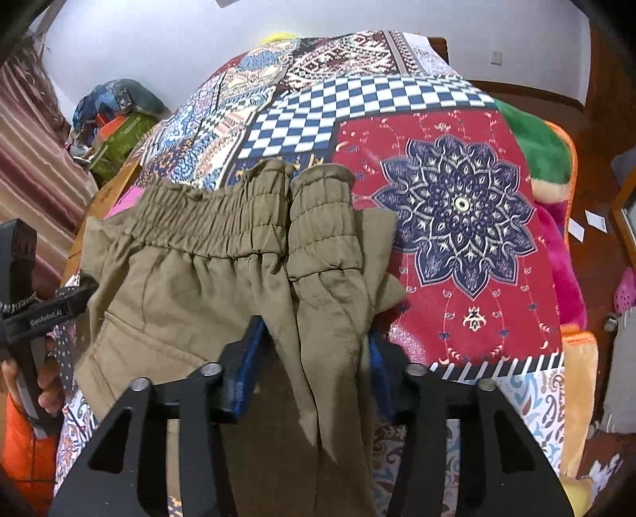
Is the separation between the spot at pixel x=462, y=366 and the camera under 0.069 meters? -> No
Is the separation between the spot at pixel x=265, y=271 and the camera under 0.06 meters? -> No
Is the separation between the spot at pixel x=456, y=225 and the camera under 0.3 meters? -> Yes
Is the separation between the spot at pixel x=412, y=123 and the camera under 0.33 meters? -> Yes
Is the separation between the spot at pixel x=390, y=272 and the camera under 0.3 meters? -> Yes
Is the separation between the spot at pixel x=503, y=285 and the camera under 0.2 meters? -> Yes
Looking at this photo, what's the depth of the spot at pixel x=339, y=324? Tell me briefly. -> Approximately 0.102 meters.
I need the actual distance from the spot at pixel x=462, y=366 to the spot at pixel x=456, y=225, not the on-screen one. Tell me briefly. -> Approximately 0.084 meters.
